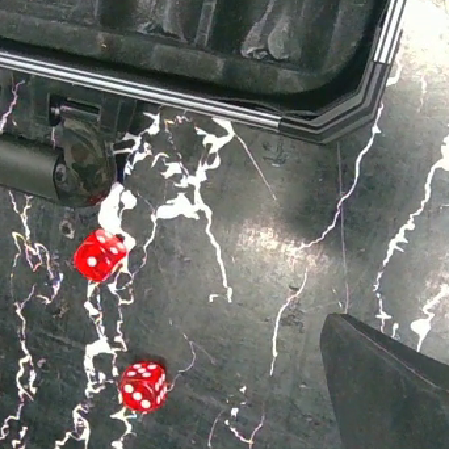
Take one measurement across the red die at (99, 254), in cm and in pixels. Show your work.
Actual size ≈ 2.2 cm
Endpoints: (83, 275), (113, 237)
Apparent size = √((113 − 83)² + (275 − 237)²) = 48 px
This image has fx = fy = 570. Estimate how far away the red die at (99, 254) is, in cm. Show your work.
Depth = focal length × actual size ÷ apparent size = 570 × 2.2 ÷ 48 = 26.1 cm
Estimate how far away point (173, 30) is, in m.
0.221
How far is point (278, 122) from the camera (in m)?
0.179
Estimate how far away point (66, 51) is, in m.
0.204
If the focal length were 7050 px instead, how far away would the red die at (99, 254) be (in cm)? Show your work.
Depth = focal length × actual size ÷ apparent size = 7050 × 2.2 ÷ 48 = 323.1 cm
